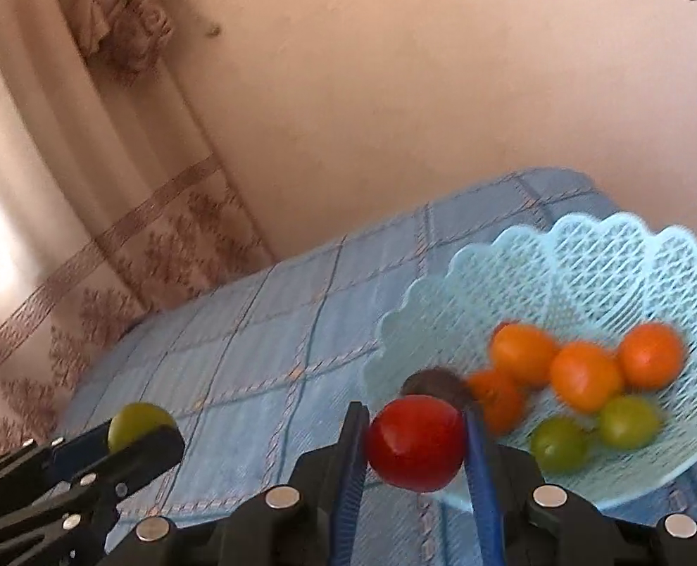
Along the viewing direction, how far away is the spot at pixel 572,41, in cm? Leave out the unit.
89.8
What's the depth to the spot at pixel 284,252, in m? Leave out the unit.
1.388
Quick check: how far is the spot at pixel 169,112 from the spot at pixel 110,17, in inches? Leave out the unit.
14.2
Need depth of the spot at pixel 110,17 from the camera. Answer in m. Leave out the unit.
0.827
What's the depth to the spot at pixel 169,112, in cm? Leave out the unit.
112.5
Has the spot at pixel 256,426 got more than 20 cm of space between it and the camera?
Yes
